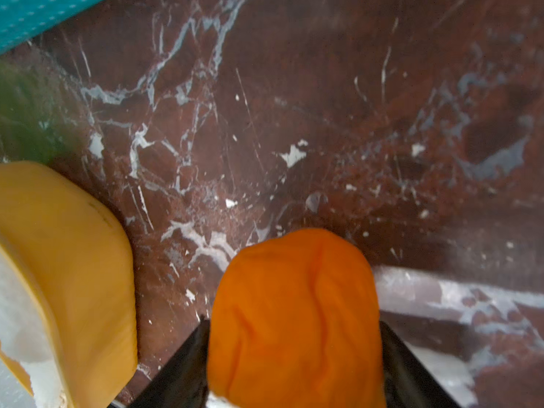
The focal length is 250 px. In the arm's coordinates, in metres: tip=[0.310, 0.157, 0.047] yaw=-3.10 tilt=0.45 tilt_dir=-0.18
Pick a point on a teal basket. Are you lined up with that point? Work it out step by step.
Teal basket: at (3, 5)
Going straight down, the gripper lands at: (325, 267)
Error right in the picture ≈ -0.126 m
Error up in the picture ≈ 0.111 m
Picture right, in the arm's axes = (cos(yaw), sin(yaw)) = (cos(-3.10), sin(-3.10)) = (-0.999, -0.042)
Picture up, in the arm's axes = (-sin(yaw), cos(yaw)) = (0.042, -0.999)
Move = error right × picture right + error up × picture up = -0.126 × (-0.999, -0.042) + 0.111 × (0.042, -0.999) = (0.131, -0.106) m
Target = tip + move = (0.310, 0.157) + (0.131, -0.106) = (0.441, 0.051) m
Length of the move = √(0.131² + (-0.106)²) = 0.169 m
Lined up (within 0.02 m)? 0.169 ≥ 0.02, so no
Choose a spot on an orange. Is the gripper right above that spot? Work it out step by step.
Orange: at (295, 340)
Going straight down, the gripper lands at: (325, 267)
Error right in the picture ≈ 0.009 m (as if seen from straight overhead; perspective puts the point's pixel left of the landing spot)
Error up in the picture ≈ 0.021 m (as if seen from straight overhead; perspective puts the point's pixel below the landing spot)
Picture right, in the arm's axes = (cos(yaw), sin(yaw)) = (cos(-3.10), sin(-3.10)) = (-0.999, -0.042)
Picture up, in the arm's axes = (-sin(yaw), cos(yaw)) = (0.042, -0.999)
Move = error right × picture right + error up × picture up = 0.009 × (-0.999, -0.042) + 0.021 × (0.042, -0.999) = (-0.008, -0.021) m
Target = tip + move = (0.310, 0.157) + (-0.008, -0.021) = (0.302, 0.136) m
Length of the move = √((-0.008)² + (-0.021)²) = 0.022 m
Lined up (within 0.02 m)? 0.022 ≥ 0.02, so no
